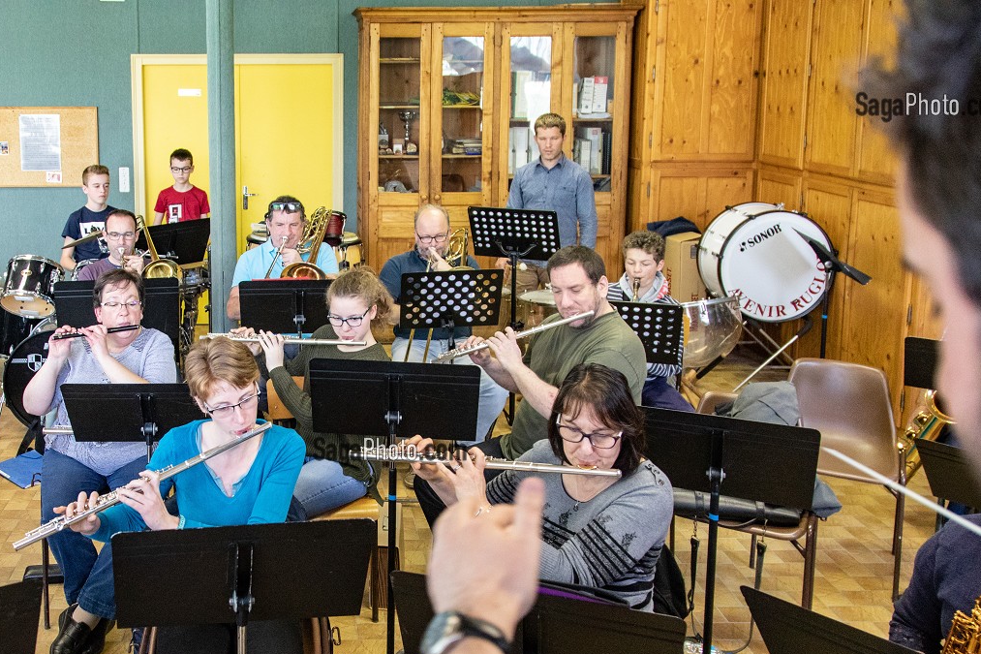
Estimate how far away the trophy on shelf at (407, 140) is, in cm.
950.8
